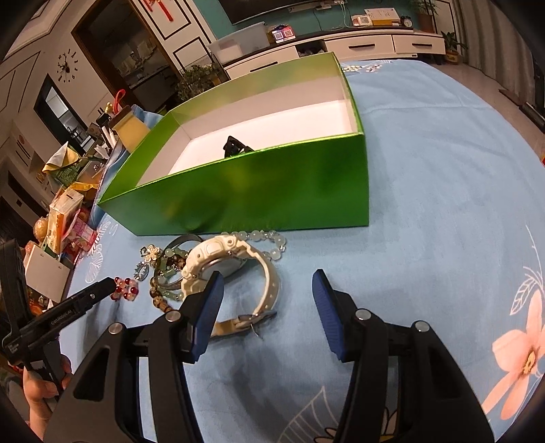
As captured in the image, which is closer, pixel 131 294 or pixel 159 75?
pixel 131 294

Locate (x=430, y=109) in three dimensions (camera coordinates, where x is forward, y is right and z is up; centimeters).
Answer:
(17.4, 19.9, 14.0)

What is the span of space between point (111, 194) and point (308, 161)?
24.3 centimetres

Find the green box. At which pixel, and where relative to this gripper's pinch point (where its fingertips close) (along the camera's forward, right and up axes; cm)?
(273, 191), offset (-0.6, 0.1, 5.4)

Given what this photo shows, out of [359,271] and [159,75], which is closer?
[359,271]

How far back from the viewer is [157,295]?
0.162 m

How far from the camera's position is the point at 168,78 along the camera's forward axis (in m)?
2.735

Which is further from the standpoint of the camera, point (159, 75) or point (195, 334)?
point (159, 75)

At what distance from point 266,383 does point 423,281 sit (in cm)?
11.3

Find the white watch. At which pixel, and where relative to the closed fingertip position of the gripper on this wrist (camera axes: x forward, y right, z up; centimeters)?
[232, 269], offset (1.3, -2.7, 0.3)

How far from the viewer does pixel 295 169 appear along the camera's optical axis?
0.345 ft

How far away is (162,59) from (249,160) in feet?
13.984

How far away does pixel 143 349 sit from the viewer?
6.1 centimetres

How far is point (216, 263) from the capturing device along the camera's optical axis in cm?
12.7

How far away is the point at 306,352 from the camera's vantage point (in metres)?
0.103

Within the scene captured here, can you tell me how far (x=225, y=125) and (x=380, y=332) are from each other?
0.336 m

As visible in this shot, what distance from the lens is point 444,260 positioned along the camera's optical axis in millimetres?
97

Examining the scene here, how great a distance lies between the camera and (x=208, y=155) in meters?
0.278

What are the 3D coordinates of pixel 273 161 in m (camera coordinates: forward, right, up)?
(0.103, 0.002, 0.031)
